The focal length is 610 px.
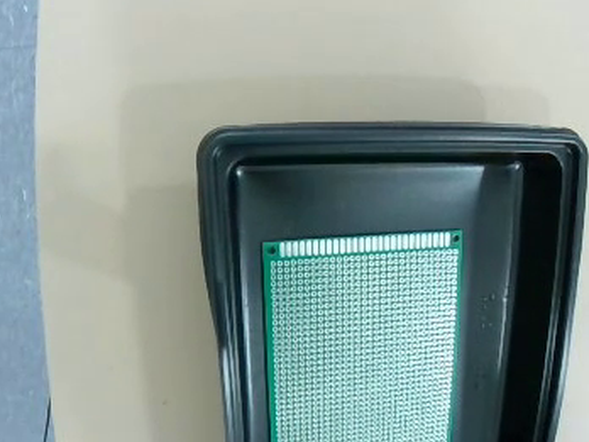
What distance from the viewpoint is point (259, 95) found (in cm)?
21.5

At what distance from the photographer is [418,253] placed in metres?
0.234

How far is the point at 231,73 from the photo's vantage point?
0.695ft

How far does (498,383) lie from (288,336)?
0.097 m

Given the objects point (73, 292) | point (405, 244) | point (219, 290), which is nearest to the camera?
point (219, 290)

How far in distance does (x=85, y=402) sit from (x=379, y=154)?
144 mm

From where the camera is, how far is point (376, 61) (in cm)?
22.2

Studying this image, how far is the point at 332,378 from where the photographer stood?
235 millimetres

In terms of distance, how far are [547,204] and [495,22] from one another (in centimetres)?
7.5

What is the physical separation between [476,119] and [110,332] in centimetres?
16.3

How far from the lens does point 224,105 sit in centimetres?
21.3

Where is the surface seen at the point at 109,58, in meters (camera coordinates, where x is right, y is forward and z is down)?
(-0.064, 0.202, -0.058)

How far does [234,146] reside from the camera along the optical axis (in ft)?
0.605

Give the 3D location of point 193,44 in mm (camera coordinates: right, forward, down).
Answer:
(-35, 208, -63)

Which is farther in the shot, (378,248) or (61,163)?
(378,248)

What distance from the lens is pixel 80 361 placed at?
0.706 ft

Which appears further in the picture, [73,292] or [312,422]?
[312,422]

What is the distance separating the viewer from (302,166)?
218mm

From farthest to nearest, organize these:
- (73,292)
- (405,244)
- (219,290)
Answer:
1. (405,244)
2. (73,292)
3. (219,290)

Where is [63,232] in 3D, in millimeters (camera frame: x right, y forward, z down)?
(-82, 208, 3)

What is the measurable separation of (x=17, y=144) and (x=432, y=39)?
962mm

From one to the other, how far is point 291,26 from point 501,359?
0.528 ft

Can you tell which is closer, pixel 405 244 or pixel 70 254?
pixel 70 254
